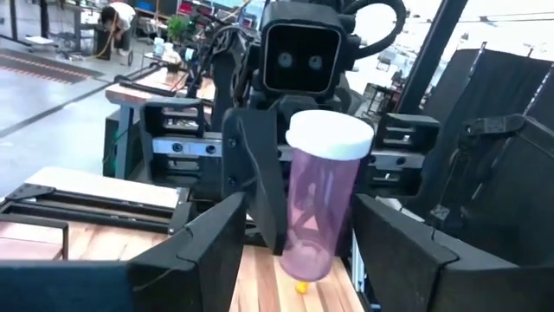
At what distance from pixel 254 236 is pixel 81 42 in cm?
591.5

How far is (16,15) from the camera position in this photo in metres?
4.559

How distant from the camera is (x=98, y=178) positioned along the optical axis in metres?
0.727

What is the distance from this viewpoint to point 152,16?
4.664 metres

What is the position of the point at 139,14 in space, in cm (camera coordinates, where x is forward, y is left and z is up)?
(468.4, 234.3, 242.9)

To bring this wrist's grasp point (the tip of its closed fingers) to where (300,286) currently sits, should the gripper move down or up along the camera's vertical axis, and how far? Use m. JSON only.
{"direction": "down", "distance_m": 0.246}

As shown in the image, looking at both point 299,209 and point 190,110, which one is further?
point 190,110

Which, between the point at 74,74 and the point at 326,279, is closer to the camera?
the point at 326,279

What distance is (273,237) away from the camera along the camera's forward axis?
0.418 feet

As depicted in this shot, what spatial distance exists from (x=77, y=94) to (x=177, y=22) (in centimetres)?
224.5

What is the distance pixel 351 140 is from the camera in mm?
101

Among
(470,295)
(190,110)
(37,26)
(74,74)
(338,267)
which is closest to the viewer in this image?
(470,295)

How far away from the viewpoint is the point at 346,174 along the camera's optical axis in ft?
0.352

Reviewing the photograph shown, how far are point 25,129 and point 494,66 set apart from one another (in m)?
4.060

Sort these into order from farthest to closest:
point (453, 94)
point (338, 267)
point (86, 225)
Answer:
point (453, 94) > point (338, 267) > point (86, 225)

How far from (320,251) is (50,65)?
5.486m

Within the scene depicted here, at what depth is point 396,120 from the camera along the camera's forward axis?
0.635ft

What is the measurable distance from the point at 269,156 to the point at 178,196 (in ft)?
2.132

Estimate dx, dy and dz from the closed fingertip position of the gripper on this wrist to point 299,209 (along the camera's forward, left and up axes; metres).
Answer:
(0.008, 0.001, -0.002)

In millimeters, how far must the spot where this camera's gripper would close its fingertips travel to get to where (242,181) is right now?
77

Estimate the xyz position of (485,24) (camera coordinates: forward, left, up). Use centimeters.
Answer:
(356.2, -265.3, 171.7)

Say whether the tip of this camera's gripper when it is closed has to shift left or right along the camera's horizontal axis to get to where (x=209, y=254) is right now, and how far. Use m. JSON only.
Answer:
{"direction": "left", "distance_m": 0.026}

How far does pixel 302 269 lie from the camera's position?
12.8 cm

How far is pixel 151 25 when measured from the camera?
186.14 inches

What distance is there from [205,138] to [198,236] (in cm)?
13.8

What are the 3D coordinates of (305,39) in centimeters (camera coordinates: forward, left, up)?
(19.3, -1.9, 8.2)

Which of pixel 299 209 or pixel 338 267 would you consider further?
pixel 338 267
